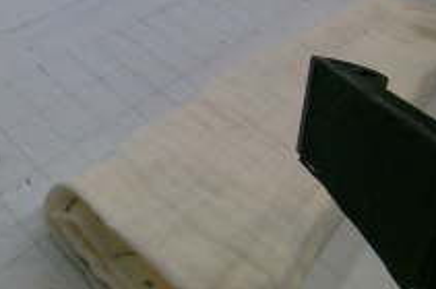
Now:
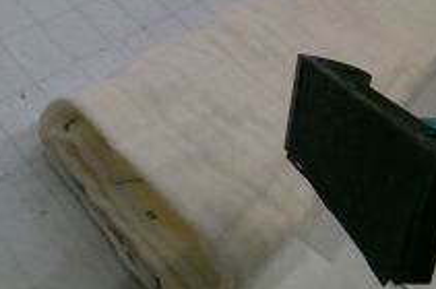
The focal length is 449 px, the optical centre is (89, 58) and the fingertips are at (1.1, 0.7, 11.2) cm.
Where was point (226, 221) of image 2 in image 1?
[211, 283]
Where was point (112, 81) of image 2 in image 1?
[104, 163]
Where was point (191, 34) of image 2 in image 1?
[174, 110]
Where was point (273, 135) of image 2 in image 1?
[253, 197]
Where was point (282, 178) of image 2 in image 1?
[262, 239]
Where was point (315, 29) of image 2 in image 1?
[287, 95]
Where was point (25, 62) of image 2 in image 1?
[29, 150]
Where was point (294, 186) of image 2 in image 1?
[274, 245]
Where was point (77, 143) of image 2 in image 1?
[78, 223]
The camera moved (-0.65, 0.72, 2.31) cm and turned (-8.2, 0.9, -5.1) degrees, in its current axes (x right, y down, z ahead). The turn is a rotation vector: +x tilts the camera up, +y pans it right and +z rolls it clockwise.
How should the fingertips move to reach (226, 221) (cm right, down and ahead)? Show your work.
Same point in image 1: (211, 283)
Lens distortion: small
With the camera's turn undone = (211, 283) rotated by (8.2, -0.9, 5.1) degrees = (180, 216)
Disparity in x = 180 − 226 = -46 px
Pixels from centre = 180 − 89 = 91 px
Depth = (focal length × move right − pixels from centre × move ahead) ÷ disparity = (449 × (-0.65) − 91 × 2.31) ÷ (-46) = (-291.85 − 210.21) ÷ (-46) = -502.06 ÷ (-46) = 10.9 cm
Right of the camera = (x − centre x) × depth ÷ focal length = (226 − 89) × 10.9 ÷ 449 = 3.3 cm
Down from the camera = (y − centre y) × depth ÷ focal length = (221 − 58) × 10.9 ÷ 449 = 4.0 cm
From the fingertips = (right, down, depth) − fingertips = (3.3, 4.0, 10.9) − (1.1, 0.7, 11.2) = (2.2, 3.3, -0.3) cm
Between the fingers? no
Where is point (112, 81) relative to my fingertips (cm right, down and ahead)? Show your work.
Same point in image 1: (104, 163)
Lens distortion: small
With the camera's turn undone = (104, 163) rotated by (8.2, -0.9, 5.1) degrees = (90, 98)
Disparity in x = 90 − 112 = -22 px
Pixels from centre = 90 − 89 = 1 px
Depth = (focal length × move right − pixels from centre × move ahead) ÷ disparity = (449 × (-0.65) − 1 × 2.31) ÷ (-22) = (-291.85 − 2.31) ÷ (-22) = -294.16 ÷ (-22) = 13.4 cm
Right of the camera = (x − centre x) × depth ÷ focal length = (112 − 89) × 13.4 ÷ 449 = 0.7 cm
Down from the camera = (y − centre y) × depth ÷ focal length = (81 − 58) × 13.4 ÷ 449 = 0.7 cm
From the fingertips = (right, down, depth) − fingertips = (0.7, 0.7, 13.4) − (1.1, 0.7, 11.2) = (-0.4, 0.0, 2.2) cm
Between the fingers? no
